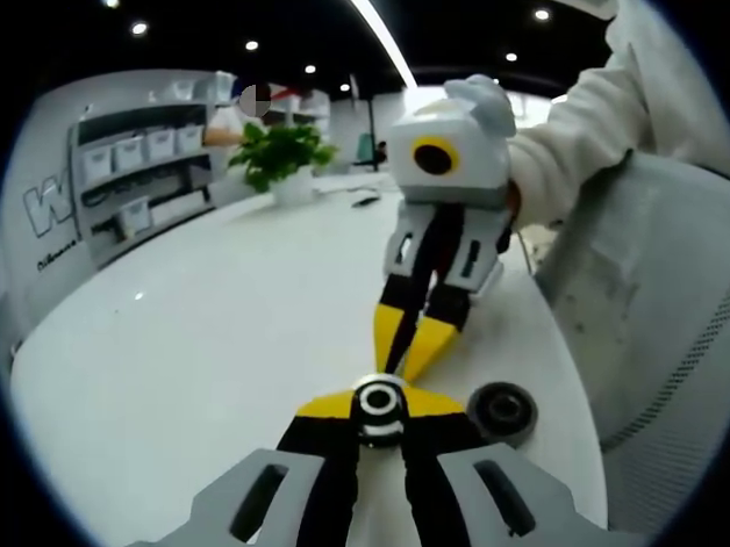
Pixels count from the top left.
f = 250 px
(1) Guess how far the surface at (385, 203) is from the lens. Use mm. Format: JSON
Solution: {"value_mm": 660}
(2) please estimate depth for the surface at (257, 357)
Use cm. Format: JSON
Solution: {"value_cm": 17.7}
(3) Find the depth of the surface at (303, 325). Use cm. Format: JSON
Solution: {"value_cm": 21.2}
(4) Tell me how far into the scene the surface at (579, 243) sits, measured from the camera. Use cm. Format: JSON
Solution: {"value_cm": 19.9}
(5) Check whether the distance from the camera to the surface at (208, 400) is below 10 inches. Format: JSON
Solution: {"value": true}
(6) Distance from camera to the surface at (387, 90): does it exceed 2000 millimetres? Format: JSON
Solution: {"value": true}
